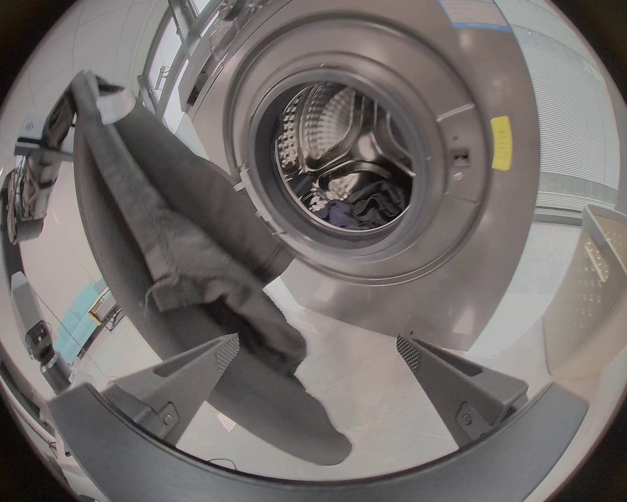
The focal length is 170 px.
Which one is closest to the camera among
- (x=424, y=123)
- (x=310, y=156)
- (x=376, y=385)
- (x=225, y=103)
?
(x=424, y=123)

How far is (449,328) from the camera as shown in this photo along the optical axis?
287 mm

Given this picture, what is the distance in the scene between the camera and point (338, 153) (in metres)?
0.481

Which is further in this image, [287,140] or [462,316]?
[287,140]

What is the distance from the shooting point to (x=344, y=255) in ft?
1.091

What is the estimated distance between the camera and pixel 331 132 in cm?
45.0

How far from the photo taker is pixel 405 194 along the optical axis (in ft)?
0.961

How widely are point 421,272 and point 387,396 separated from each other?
12.95 inches

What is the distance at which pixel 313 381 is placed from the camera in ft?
1.358

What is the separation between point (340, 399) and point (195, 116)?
78.5 cm

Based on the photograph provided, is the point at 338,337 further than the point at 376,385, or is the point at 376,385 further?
the point at 338,337

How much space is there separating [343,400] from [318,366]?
126 millimetres

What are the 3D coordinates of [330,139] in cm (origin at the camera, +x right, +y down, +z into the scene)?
(5.2, -34.3, 46.4)

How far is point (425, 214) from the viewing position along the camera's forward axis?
19.5cm

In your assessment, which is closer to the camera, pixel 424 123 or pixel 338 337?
pixel 424 123

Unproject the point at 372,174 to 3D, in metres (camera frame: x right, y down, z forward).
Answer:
(0.171, -0.224, 0.457)

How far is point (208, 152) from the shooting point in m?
0.345

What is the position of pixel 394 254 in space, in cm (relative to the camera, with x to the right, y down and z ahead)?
(13.3, 0.6, 26.4)

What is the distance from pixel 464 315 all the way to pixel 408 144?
313 mm

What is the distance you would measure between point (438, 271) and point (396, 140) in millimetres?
340

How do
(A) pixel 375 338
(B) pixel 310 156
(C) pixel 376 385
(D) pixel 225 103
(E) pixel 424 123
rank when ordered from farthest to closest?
(B) pixel 310 156
(A) pixel 375 338
(C) pixel 376 385
(D) pixel 225 103
(E) pixel 424 123

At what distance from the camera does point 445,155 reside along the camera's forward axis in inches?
5.53

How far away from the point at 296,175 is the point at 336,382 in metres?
0.660
